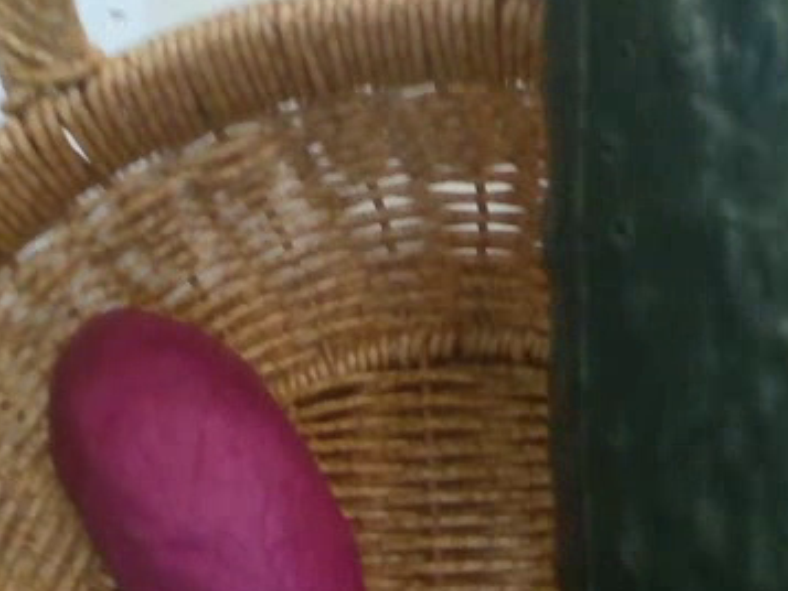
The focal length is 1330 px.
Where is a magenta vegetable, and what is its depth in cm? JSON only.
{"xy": [215, 521], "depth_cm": 24.5}
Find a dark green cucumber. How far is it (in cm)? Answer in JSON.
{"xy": [729, 14], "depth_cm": 10.7}
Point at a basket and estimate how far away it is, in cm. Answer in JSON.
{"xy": [307, 177], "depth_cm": 27.2}
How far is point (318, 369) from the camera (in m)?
0.289
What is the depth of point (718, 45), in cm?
10.8
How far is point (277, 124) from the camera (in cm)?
26.1
